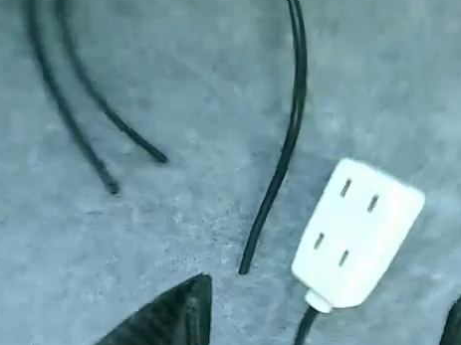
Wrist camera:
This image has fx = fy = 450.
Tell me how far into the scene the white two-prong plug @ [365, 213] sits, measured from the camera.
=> Around 162 mm
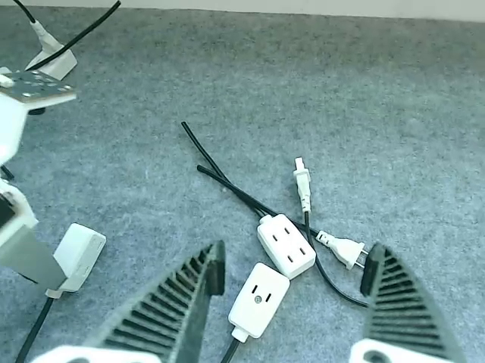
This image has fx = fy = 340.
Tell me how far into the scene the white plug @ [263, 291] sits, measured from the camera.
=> Around 247 mm
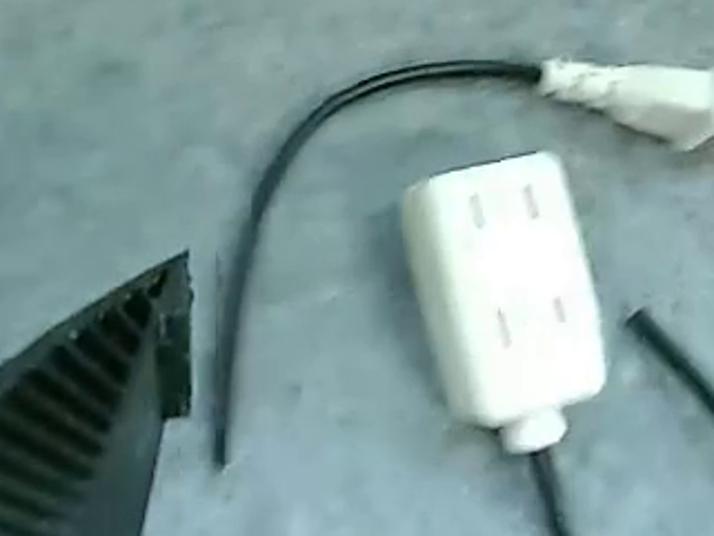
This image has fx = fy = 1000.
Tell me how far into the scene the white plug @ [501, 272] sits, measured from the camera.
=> Around 204 mm
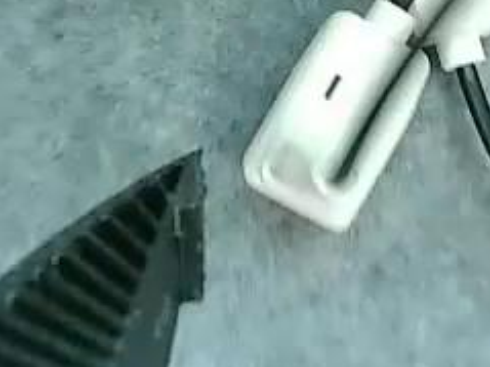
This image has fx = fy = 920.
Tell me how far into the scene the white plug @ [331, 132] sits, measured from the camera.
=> Around 225 mm
